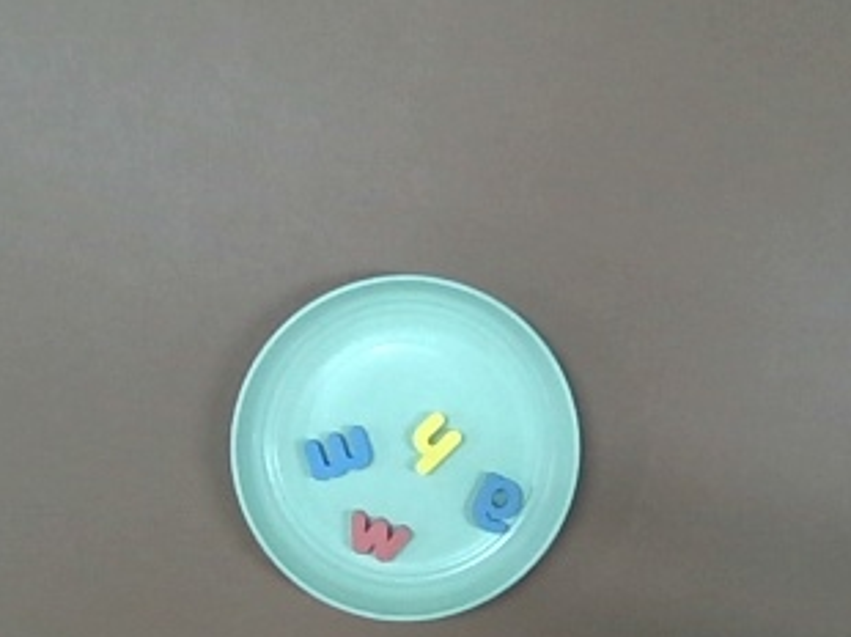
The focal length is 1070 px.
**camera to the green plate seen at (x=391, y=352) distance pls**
about 62.7 cm

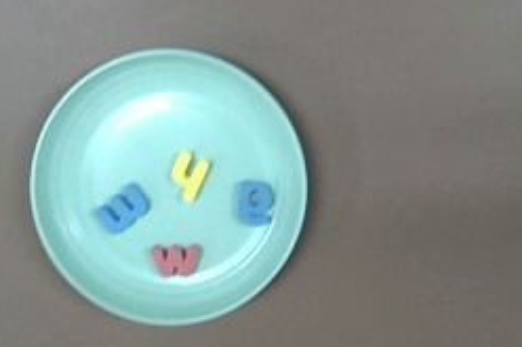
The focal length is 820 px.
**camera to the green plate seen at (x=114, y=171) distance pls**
about 60.9 cm

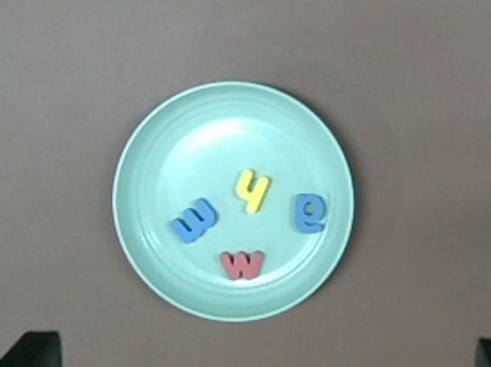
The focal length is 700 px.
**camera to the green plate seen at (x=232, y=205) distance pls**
about 59.9 cm

